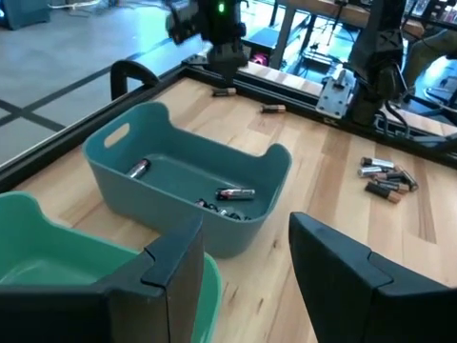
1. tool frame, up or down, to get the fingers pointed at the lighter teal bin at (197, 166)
You'd move down.
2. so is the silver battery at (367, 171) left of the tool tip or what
no
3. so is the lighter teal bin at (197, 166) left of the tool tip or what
yes
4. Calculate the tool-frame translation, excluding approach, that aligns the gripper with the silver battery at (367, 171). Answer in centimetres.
Move the gripper 21.3 cm to the right and 10.2 cm down.
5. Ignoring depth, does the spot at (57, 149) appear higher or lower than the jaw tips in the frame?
In the frame, the spot at (57, 149) appears higher than the jaw tips.
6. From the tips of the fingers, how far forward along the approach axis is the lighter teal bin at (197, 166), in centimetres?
30.5 cm more.
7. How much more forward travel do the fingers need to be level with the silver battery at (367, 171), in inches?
Looks like 13.8 in.
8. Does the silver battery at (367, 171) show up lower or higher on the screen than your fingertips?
In the picture, the silver battery at (367, 171) appears higher than the fingertips.
